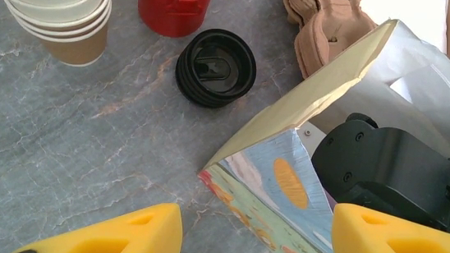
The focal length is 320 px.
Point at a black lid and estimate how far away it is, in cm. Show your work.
Pixel: (217, 64)
Edges: (187, 98), (244, 42)
Span in the image = √((244 - 187)² + (98 - 42)²) = 80 px
Physical span ≈ 9.9 cm
Distance from the camera = focal length × physical span / span in the image = 320 × 9.9 / 80 = 39.6 cm
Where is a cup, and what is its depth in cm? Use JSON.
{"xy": [172, 9], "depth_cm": 37.1}
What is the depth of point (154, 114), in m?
0.399
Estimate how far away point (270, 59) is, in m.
0.479
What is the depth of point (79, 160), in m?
0.357
